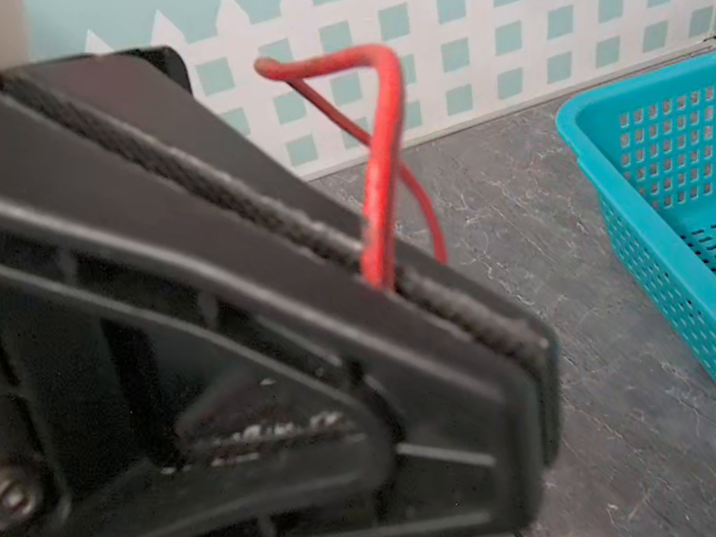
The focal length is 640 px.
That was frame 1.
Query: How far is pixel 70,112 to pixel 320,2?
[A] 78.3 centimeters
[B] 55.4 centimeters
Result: [B] 55.4 centimeters
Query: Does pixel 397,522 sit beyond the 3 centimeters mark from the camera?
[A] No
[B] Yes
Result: [B] Yes
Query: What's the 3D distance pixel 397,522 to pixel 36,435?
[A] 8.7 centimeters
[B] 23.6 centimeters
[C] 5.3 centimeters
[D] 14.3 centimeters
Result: [C] 5.3 centimeters
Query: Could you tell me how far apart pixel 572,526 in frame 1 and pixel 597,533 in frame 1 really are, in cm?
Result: 1.3 centimeters.
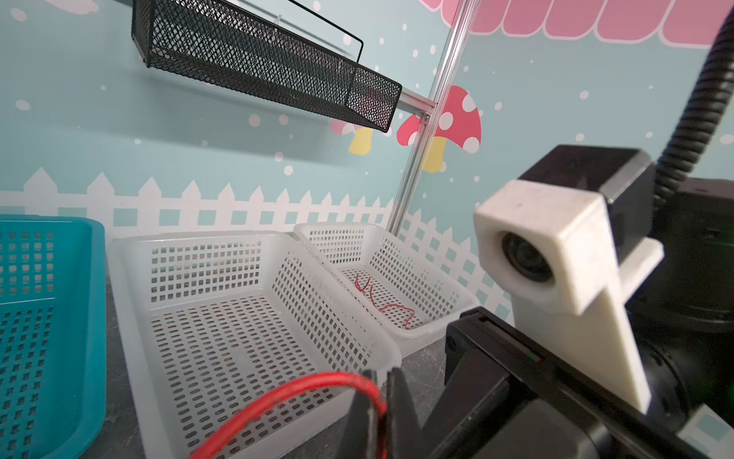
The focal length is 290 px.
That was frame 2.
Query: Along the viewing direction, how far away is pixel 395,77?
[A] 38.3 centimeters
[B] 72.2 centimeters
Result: [B] 72.2 centimeters
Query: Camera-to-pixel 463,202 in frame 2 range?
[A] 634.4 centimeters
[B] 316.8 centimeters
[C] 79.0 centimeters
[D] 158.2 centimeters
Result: [C] 79.0 centimeters
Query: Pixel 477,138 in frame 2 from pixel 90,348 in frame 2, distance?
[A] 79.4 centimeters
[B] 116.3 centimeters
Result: [A] 79.4 centimeters
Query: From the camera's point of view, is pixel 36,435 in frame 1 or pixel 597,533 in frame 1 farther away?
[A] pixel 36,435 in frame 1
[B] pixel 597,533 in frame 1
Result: [B] pixel 597,533 in frame 1
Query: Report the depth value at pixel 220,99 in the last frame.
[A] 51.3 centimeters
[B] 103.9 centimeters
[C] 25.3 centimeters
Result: [A] 51.3 centimeters
